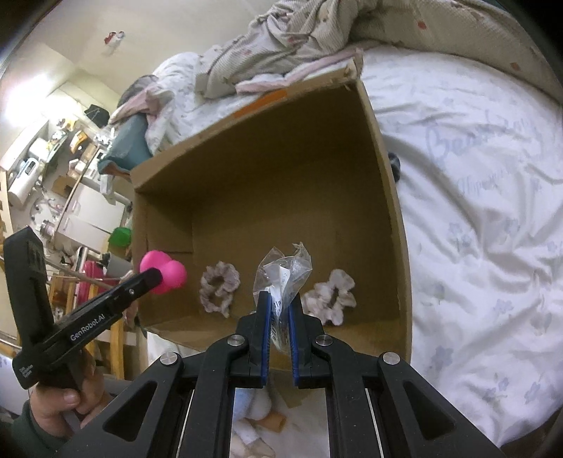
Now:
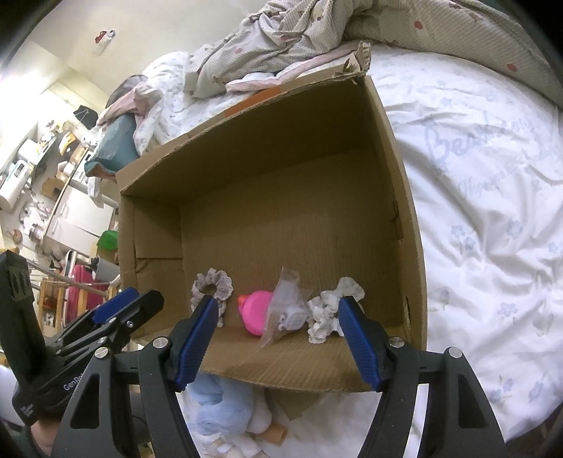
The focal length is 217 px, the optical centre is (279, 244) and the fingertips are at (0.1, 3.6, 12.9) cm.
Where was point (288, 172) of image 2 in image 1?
[292, 171]
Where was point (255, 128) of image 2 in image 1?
[260, 131]
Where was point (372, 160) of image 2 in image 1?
[371, 161]
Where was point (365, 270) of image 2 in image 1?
[364, 264]
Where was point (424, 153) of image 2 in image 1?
[423, 152]
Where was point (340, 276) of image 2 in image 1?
[333, 268]
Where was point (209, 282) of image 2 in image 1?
[218, 274]
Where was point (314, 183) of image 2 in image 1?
[317, 181]
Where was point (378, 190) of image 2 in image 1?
[377, 189]
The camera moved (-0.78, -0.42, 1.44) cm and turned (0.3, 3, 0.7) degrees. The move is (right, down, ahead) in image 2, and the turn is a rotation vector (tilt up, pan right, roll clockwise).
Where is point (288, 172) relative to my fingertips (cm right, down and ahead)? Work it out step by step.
Match in image 1: (292, 171)
Lens distortion: small
Without the rotation = (292, 171) rotated by (-0.3, -3, -0.7) degrees = (280, 172)
Shift in x = 280 - 288 = -8 px, too small to triangulate
Depth ≈ 22.5 cm
Right of the camera ≈ 0.9 cm
Down from the camera ≈ -7.8 cm
From the fingertips = (right, down, depth) - fingertips = (0.9, -7.8, 22.5) - (0.1, 3.6, 12.9) = (0.8, -11.4, 9.6) cm
Would closing now pinch that exact spot? no
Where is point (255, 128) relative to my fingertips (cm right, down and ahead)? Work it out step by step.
Match in image 1: (260, 131)
Lens distortion: too large to triangulate
Depth ≈ 14.9 cm
Right of the camera ≈ -1.9 cm
Down from the camera ≈ -8.9 cm
From the fingertips = (right, down, depth) - fingertips = (-1.9, -8.9, 14.9) - (0.1, 3.6, 12.9) = (-2.0, -12.5, 2.0) cm
Would closing now pinch that exact spot? no
